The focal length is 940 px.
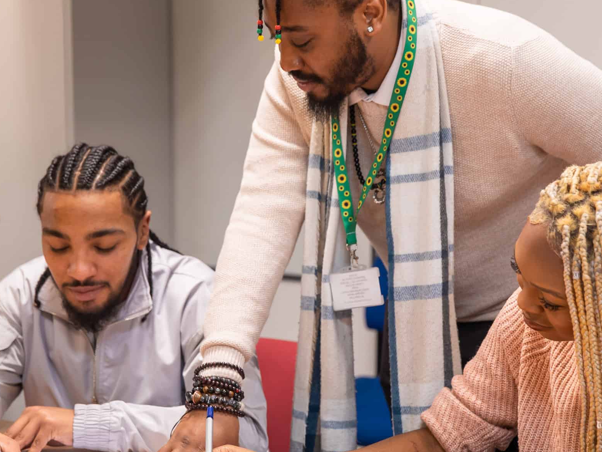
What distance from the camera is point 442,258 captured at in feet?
5.71

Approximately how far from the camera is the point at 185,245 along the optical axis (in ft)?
14.0

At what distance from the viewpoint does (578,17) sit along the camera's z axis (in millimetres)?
2905

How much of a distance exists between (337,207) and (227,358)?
37cm

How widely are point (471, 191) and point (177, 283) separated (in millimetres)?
700

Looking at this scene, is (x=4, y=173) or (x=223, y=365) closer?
(x=223, y=365)

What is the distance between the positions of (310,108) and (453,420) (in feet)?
2.06

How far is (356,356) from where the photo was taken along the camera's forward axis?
3743 millimetres

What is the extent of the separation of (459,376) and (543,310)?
0.31 meters

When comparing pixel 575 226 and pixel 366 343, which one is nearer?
pixel 575 226

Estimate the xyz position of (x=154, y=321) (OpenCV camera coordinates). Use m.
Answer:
(-0.32, 0.21, 2.05)

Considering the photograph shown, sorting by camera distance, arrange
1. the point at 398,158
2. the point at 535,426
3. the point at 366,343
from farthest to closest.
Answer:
the point at 366,343, the point at 398,158, the point at 535,426

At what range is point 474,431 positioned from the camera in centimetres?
154

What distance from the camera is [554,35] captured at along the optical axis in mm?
3013

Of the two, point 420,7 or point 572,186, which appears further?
point 420,7

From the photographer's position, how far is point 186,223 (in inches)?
168

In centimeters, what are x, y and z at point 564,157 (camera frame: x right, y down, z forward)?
(47, -12, 166)

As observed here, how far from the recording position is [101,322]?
2024mm

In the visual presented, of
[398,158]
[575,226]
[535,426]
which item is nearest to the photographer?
[575,226]

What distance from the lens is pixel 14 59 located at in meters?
4.04

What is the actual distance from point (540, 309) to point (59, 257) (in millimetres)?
1060

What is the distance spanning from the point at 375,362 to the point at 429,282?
2053 mm

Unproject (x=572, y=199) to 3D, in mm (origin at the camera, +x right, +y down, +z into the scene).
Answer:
(361, -35, 1244)
